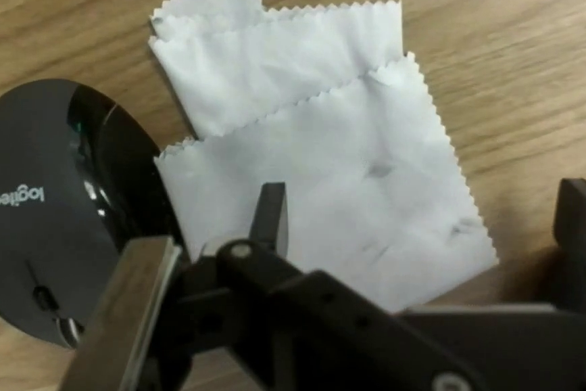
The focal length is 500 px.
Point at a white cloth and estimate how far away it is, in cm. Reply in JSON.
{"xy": [321, 134], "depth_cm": 19.3}
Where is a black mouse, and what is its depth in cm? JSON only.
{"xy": [30, 201], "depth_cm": 15.8}
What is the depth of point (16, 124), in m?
0.167
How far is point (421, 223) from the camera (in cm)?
19.8
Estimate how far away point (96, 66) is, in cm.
19.4
